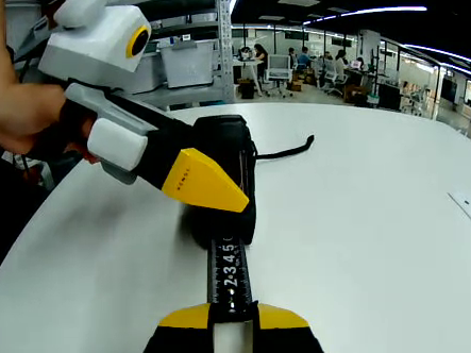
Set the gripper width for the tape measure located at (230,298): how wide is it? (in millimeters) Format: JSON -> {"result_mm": 25}
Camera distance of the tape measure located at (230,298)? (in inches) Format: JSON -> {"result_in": 4.6}
